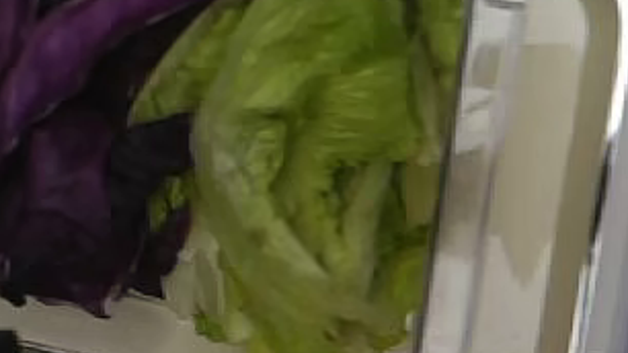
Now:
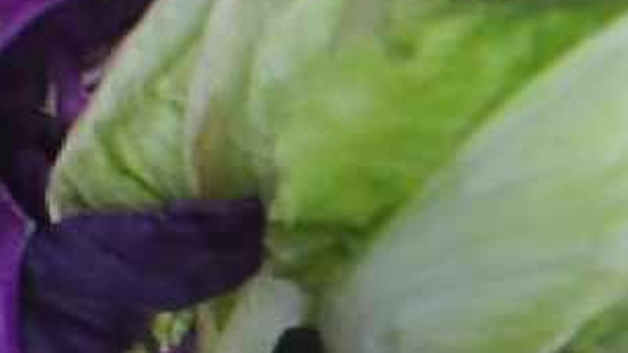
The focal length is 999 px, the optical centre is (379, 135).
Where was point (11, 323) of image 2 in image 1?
[102, 175]
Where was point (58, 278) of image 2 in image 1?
[124, 159]
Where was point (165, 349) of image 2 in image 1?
[173, 207]
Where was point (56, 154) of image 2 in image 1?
[129, 107]
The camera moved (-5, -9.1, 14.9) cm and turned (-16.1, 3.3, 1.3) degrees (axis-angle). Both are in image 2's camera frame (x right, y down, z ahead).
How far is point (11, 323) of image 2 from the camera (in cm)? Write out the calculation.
Match in image 1: (102, 175)
Lens distortion: small
Corrected for the turn = (102, 175) rotated by (16.1, -3.3, -1.3) degrees = (28, -105)
Parallax in y = -105 − 323 = -428 px
Pixels from centre = -105 − 135 = -240 px
Depth = (focal length × move down − pixels from centre × move ahead) / parallax = (999 × (-9.1) − (-240) × 14.9) / (-428) = (-9090.9 − (-3576)) / (-428) = -5514.9 / (-428) = 12.9 cm
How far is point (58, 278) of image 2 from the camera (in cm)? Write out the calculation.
Match in image 1: (124, 159)
Lens distortion: small
Corrected for the turn = (124, 159) rotated by (16.1, -3.3, -1.3) degrees = (49, -123)
Parallax in y = -123 − 278 = -401 px
Pixels from centre = -123 − 135 = -258 px
Depth = (focal length × move down − pixels from centre × move ahead) / parallax = (999 × (-9.1) − (-258) × 14.9) / (-401) = (-9090.9 − (-3844.2)) / (-401) = -5246.7 / (-401) = 13.1 cm
